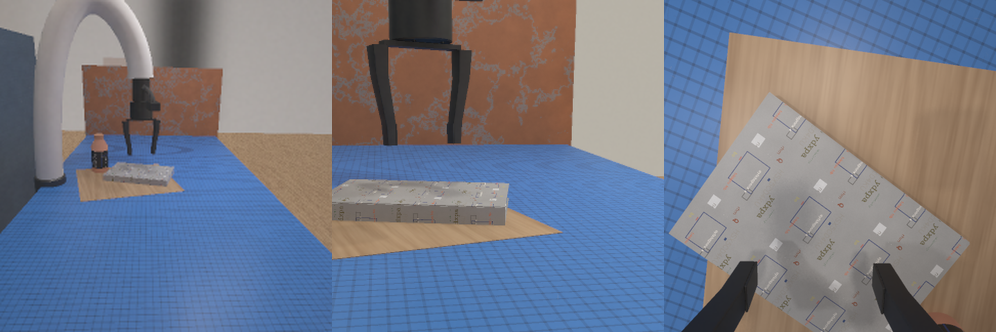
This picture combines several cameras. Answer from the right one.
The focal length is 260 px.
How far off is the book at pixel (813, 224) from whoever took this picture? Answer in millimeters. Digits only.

204

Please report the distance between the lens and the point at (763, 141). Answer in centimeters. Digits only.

19.5

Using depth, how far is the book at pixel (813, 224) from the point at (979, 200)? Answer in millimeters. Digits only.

145

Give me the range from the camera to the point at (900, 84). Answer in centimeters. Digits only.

21.7

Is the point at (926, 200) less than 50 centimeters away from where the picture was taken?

yes

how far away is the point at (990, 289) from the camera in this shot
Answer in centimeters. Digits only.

24.0

